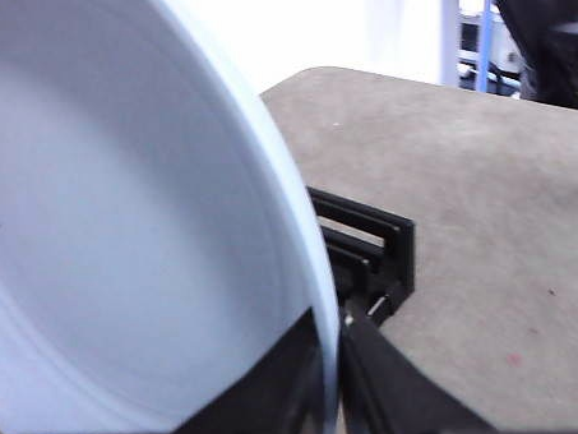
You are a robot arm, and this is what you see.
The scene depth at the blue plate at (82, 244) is 176 mm.
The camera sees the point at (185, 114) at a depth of 132 mm.
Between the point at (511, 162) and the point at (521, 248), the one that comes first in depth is the point at (521, 248).
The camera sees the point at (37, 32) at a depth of 146 mm.
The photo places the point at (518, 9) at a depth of 1391 mm.
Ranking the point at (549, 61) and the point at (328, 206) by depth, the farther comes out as the point at (549, 61).
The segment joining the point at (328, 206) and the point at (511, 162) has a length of 294 mm.
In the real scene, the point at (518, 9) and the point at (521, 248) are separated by 1052 mm, point to point.
